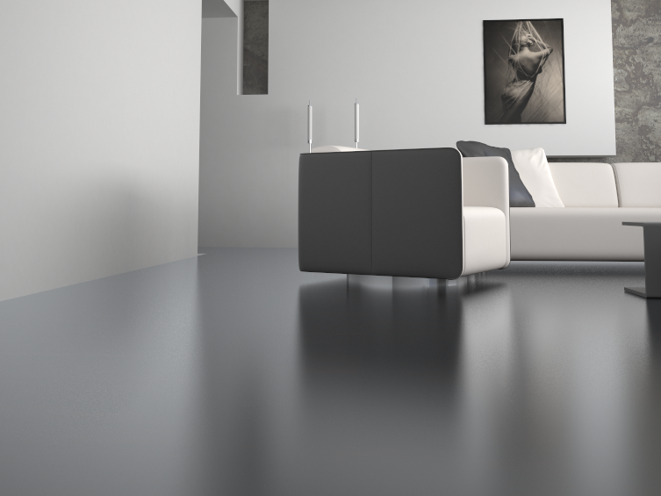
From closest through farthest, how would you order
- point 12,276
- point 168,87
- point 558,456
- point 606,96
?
point 558,456 → point 12,276 → point 168,87 → point 606,96

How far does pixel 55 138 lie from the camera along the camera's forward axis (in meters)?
3.52

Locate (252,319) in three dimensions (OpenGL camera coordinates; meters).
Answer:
(-0.26, -0.24, -2.64)

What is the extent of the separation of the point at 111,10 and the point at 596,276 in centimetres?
309

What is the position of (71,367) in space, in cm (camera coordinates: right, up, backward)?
(-61, -28, -185)

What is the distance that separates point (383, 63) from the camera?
7299 millimetres

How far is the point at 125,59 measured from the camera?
14.3ft

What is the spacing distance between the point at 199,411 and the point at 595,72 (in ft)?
21.6

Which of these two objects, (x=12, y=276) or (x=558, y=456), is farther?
(x=12, y=276)

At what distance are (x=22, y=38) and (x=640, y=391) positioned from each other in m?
2.71

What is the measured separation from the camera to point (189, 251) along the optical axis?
19.3 ft

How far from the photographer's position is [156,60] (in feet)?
16.2

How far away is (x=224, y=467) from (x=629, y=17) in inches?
289

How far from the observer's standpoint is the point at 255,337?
229cm

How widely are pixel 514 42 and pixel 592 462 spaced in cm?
652

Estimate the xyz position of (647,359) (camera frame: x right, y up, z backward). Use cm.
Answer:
(79, -27, -200)

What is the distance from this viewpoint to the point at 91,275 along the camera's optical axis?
4.02 meters

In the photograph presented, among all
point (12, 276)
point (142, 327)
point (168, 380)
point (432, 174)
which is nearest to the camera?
point (168, 380)

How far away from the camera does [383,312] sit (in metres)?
2.83

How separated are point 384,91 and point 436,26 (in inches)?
31.7

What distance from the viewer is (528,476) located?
1142 millimetres

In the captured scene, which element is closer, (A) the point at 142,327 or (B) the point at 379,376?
(B) the point at 379,376

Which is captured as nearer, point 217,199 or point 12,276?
point 12,276
